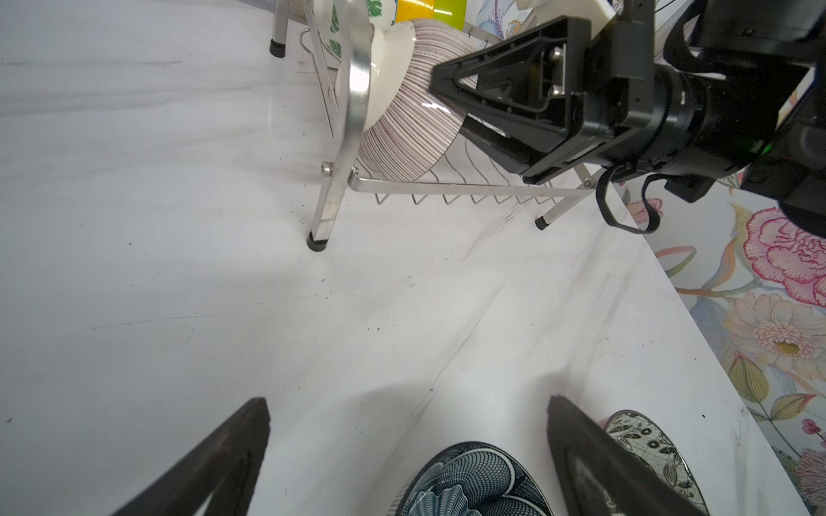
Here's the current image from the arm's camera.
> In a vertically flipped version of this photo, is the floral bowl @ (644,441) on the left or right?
right
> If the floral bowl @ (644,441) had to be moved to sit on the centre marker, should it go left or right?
left
